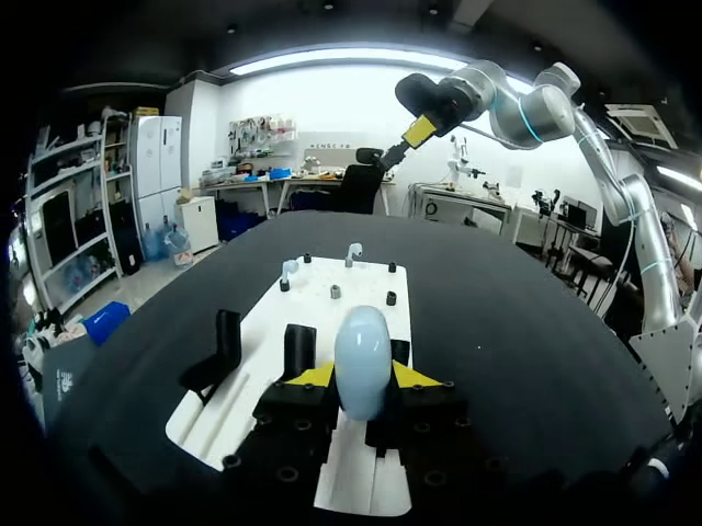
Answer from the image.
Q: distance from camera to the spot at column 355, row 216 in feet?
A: 2.1 feet from the camera.
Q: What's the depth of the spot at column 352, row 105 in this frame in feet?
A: Estimated at 8.1 feet.
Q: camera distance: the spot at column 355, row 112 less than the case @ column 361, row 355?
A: no
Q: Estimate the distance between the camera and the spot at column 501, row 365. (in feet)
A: 0.6 feet, roughly.
